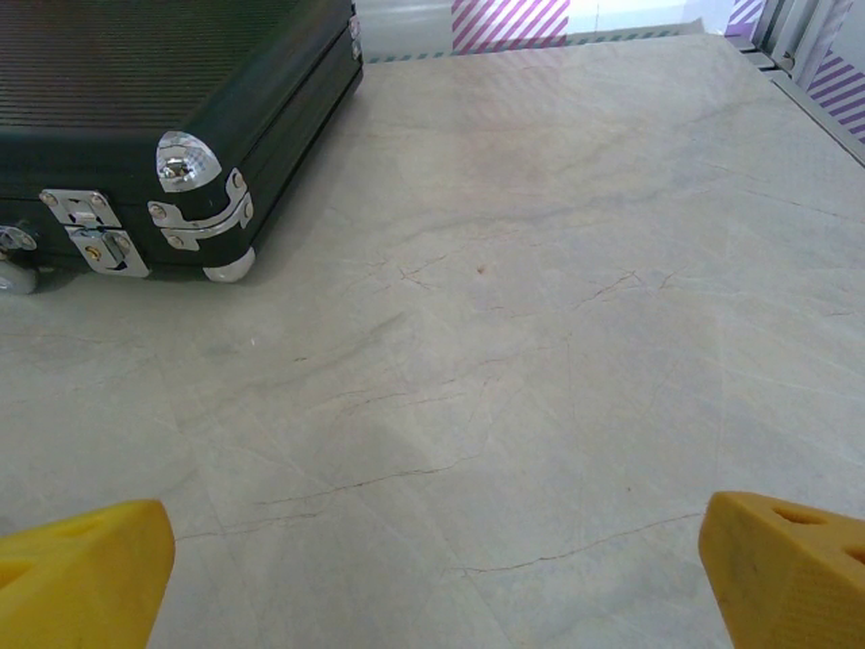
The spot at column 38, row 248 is 2.8 cm above the table.
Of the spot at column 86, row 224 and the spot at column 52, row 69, the spot at column 52, row 69 is higher.
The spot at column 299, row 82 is 5.2 cm above the table.
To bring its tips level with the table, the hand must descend 7.1 cm.
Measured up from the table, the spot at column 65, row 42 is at 7.2 cm.
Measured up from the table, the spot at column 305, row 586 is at 0.0 cm.
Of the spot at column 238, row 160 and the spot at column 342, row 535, the spot at column 238, row 160 is higher.
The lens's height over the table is 16.5 cm.
